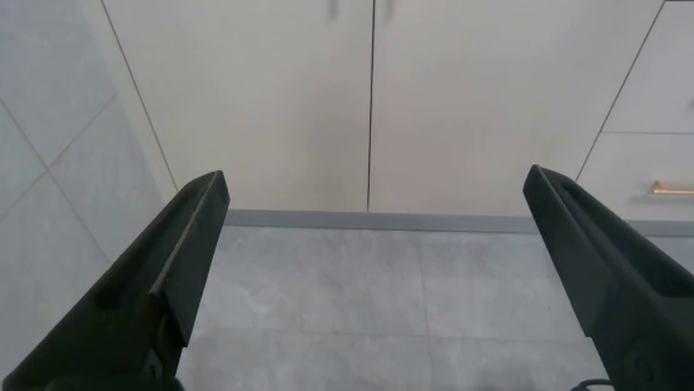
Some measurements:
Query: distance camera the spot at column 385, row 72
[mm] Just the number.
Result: 682
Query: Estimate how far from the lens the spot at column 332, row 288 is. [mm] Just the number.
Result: 917
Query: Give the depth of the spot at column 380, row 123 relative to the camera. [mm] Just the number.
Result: 754
